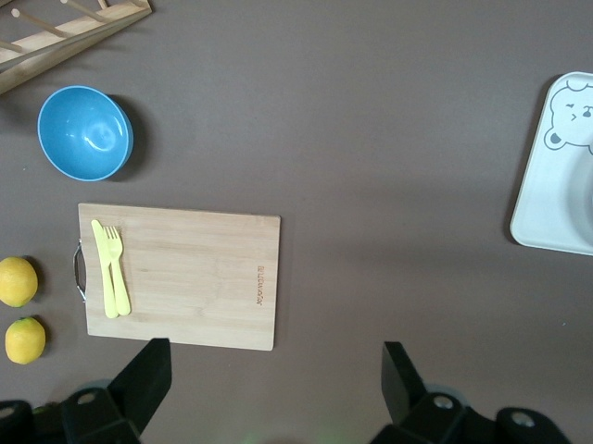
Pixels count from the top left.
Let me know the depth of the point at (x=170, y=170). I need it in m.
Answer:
0.575
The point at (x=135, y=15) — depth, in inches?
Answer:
20.3
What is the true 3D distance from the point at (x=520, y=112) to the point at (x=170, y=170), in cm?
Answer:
54.9
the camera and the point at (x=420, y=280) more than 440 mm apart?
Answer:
yes
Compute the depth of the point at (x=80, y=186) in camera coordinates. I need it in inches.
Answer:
23.1
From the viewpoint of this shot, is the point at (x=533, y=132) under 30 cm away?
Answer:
no
